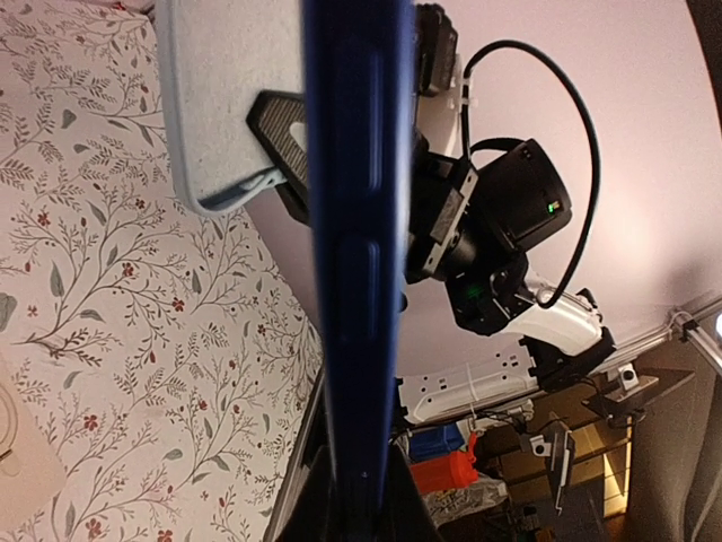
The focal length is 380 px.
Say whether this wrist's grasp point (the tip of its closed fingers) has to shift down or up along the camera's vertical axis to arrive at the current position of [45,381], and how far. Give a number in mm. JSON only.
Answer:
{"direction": "down", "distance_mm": 38}

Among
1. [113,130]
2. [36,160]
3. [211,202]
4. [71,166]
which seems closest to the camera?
[211,202]

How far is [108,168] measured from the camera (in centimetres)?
36.1

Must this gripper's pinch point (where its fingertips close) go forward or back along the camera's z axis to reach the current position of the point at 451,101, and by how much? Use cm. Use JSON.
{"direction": "forward", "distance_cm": 10.4}

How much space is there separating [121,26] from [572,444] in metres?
1.11

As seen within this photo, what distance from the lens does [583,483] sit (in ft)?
11.46

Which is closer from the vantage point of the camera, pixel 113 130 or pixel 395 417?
pixel 113 130

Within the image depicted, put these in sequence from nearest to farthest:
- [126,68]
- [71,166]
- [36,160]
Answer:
[36,160] → [71,166] → [126,68]

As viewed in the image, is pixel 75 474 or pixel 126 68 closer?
pixel 75 474

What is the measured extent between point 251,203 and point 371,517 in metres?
0.62

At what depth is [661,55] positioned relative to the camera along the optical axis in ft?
1.55

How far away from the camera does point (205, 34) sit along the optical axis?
9.8 cm

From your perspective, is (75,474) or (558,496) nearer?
(75,474)

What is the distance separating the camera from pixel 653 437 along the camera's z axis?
131.04 inches

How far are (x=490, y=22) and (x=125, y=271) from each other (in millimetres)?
620

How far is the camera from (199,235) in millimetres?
487

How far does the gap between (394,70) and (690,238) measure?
0.89 metres

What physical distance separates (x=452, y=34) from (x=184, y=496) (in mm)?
427

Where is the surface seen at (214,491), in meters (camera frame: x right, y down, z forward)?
(-0.148, 0.235, 0.334)

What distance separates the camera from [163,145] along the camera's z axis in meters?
0.47

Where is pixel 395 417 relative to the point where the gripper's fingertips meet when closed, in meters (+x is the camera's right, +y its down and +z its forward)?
(0.053, 0.162, 0.419)

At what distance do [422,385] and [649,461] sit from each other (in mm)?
5104

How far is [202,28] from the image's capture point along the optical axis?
0.10m

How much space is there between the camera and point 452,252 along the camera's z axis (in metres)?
0.25

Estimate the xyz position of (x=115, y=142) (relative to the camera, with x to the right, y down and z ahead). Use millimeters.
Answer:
(-289, -146, 382)

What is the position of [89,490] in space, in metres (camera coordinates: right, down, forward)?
(-0.210, 0.176, 0.215)

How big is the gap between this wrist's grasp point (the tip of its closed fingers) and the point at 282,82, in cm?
13.5
